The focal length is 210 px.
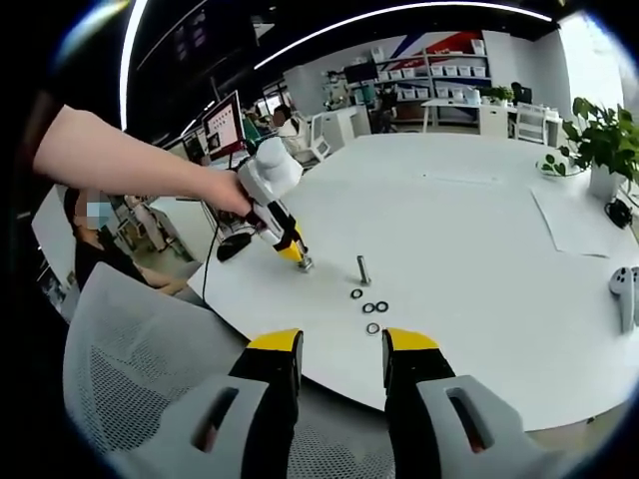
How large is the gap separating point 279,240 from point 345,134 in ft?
12.464

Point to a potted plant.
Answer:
[599, 139]

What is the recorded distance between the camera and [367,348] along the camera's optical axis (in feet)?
0.817

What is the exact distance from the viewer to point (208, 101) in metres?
3.754

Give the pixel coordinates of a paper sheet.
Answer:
[584,225]

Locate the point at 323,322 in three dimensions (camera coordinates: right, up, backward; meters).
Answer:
(-0.016, -0.128, -0.300)

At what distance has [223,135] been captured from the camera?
69.1cm

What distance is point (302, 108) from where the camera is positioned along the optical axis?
4.914m

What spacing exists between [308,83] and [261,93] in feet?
4.323

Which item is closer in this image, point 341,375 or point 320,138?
point 341,375

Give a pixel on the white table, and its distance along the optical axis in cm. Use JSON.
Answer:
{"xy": [479, 230], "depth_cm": 34.9}

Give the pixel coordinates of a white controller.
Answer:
[624,290]

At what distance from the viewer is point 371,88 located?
136.60 inches

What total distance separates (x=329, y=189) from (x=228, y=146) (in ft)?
1.495

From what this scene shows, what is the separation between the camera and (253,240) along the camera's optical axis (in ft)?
1.788

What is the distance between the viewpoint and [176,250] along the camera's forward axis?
2.413 m

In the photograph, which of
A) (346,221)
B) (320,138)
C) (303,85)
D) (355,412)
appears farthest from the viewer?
(303,85)

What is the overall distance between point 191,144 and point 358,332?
573.5 cm

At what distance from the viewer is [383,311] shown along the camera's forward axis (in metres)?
0.286

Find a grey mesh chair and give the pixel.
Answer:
(131, 349)

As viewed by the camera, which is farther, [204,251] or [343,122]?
[343,122]

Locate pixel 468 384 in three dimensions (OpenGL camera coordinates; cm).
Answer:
(4.6, -5.0, -4.7)

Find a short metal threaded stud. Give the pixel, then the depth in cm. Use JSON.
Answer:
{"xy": [363, 269], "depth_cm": 31.7}
